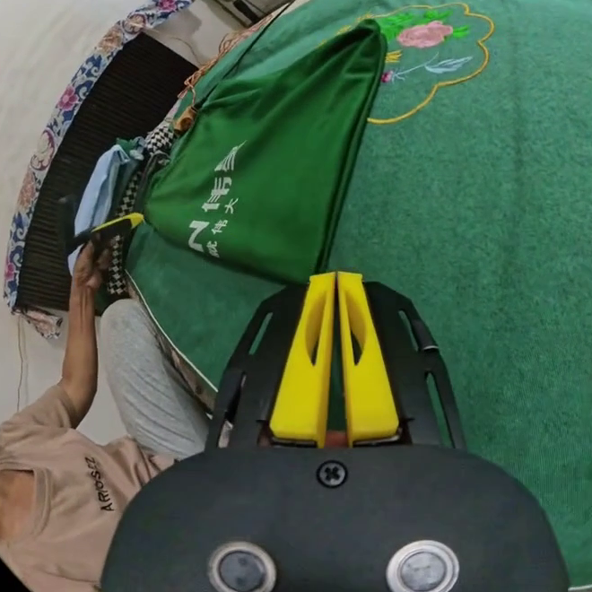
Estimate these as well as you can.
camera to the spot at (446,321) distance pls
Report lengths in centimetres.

It's 15.5 cm away.

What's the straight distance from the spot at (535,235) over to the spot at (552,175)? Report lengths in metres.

Close to 0.053 m.

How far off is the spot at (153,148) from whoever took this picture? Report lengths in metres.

About 0.737 m.

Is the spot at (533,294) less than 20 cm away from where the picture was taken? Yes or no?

Yes

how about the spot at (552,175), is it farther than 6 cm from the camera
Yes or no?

Yes

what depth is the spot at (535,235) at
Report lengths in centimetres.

11.5 cm from the camera.

